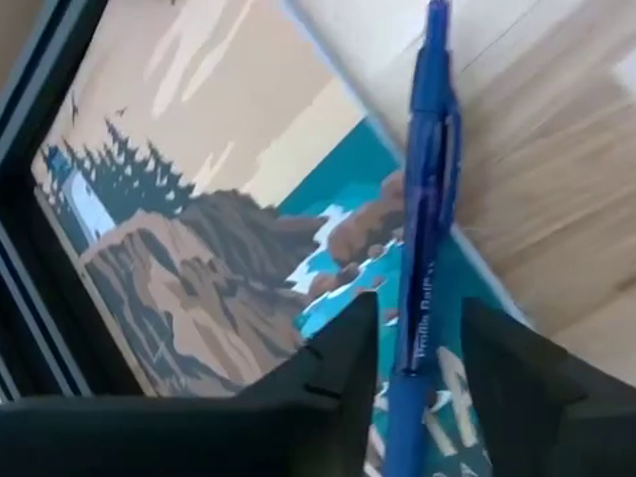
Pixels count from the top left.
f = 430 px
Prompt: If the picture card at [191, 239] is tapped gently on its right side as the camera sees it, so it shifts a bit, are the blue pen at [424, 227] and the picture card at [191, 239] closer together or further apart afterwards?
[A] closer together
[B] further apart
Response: B

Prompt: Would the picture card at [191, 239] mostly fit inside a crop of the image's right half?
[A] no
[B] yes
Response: A

